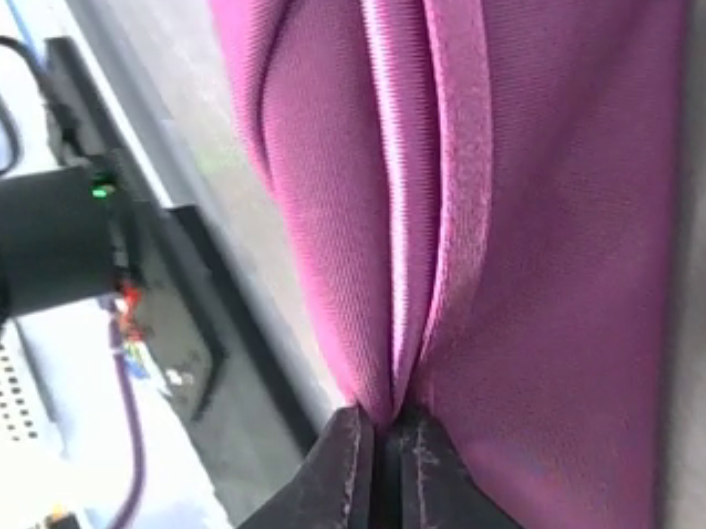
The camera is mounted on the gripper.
How far does the camera sit from the point at <649, 215> (cm)? Tell me briefly.
Answer:
Around 14.9 cm.
Is the point at <665, 306> further away from the camera than the point at <366, 341>? Reply YES or NO.
Answer:
YES
Measure the point at <704, 169> to the point at <324, 94>, straight line. I need it in cm. Tell me briefly.
Answer:
Close to 7.1 cm.
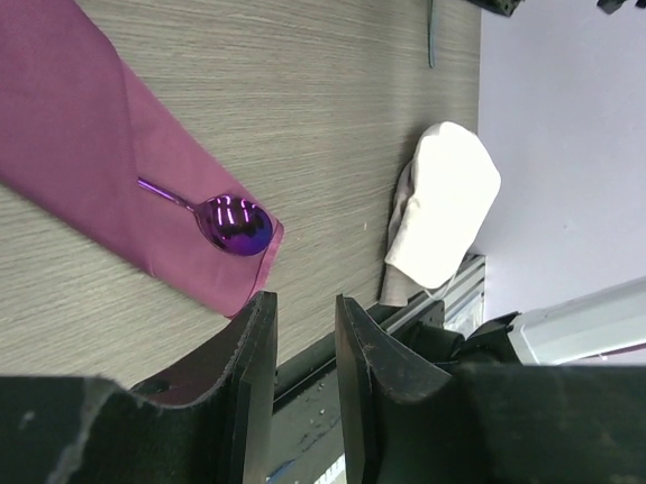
How far does the camera sit from the point at <364, 107> (cm)? Tell me briefly.
Answer:
Around 45.3 cm.
Is the point at <470, 57> further away from the camera than the point at <201, 243>? Reply YES or NO.
Answer:
YES
Measure the point at <201, 243> to the point at <72, 43>, straight line. I need it in cm. Tell me briefly.
Answer:
Close to 13.2 cm.
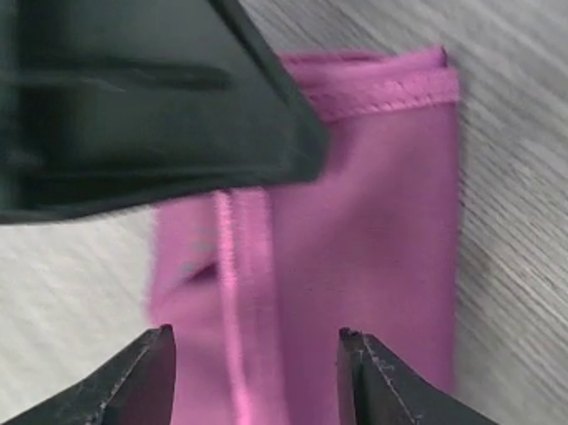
How far does the camera sit from the point at <286, 400> (cm)? Tell me briefly.
Answer:
Around 18.2 cm.
Is the point at <68, 90> further away from the camera than the point at <387, 239>? Reply YES or NO.
Answer:
NO
Measure the point at <68, 90> to the point at <387, 239>, straight line. I need it in cm. Tell me briefly.
Answer:
Close to 9.4 cm.
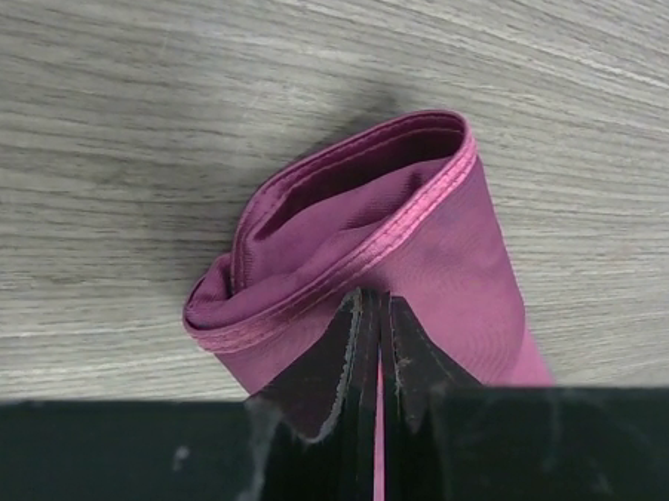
How far does the camera sit from the point at <426, 295> (cm)? Tell me briefly.
Answer:
Around 15.6 cm.
Is the point at <91, 368> further away from the camera than the point at <635, 24>? Reply YES or NO.
Answer:
NO
Measure the point at <635, 24> to the point at <426, 295>, straight line. I need it in cm. Tell me briefly.
Answer:
Close to 13.1 cm.
